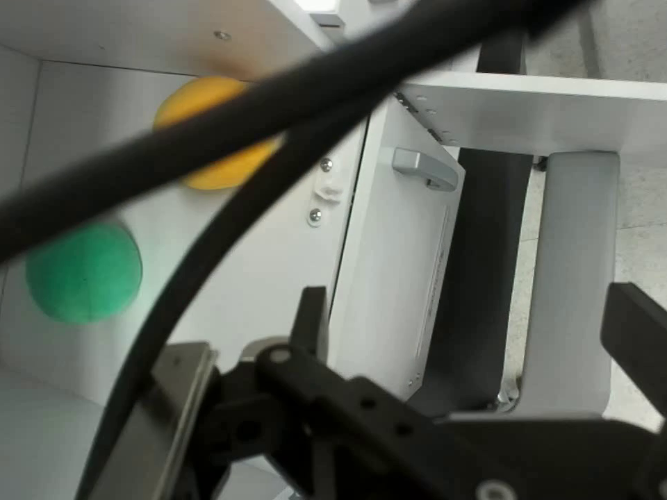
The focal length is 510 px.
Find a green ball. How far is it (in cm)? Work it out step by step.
Position in the image: (85, 269)
Opposite edges: (33, 298), (139, 254)
Apparent size = sqrt((139 - 33)^2 + (298 - 254)^2) = 115 px
Actual size ≈ 8.2 cm
Depth = focal length * actual size / apparent size = 510 * 8.2 / 115 = 36.4 cm
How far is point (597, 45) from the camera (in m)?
1.03
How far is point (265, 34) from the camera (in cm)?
23.7
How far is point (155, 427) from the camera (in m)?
0.09
